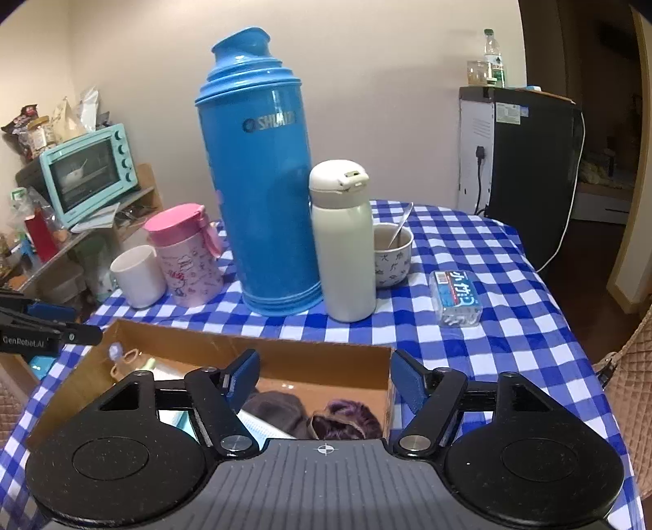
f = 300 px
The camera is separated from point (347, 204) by 29.4cm.
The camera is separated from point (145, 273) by 42.4cm.
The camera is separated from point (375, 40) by 74.2cm.
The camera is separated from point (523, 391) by 7.3cm.
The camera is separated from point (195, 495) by 4.1cm.
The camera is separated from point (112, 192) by 95.3cm.
